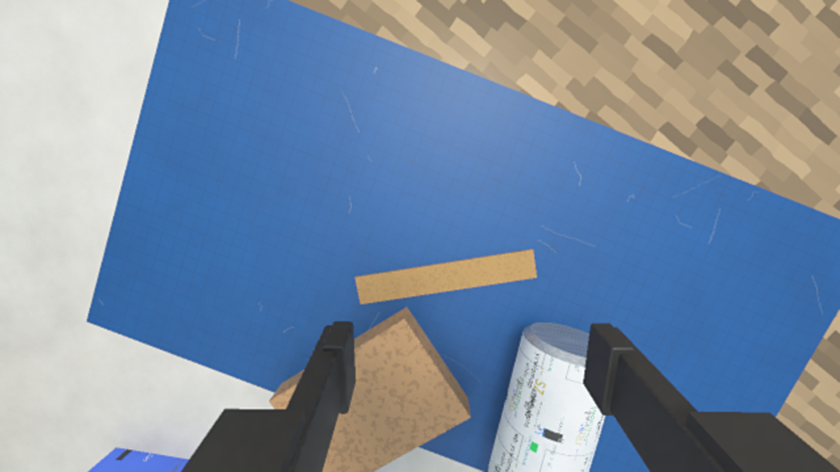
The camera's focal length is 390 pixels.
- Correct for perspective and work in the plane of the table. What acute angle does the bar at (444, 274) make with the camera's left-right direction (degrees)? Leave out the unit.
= 10
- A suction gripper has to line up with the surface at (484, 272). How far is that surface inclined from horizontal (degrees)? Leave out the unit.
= 0
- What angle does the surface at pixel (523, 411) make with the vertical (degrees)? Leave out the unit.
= 34
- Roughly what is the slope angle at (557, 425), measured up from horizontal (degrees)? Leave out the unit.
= 15
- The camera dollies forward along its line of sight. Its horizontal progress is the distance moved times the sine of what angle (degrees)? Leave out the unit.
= 9
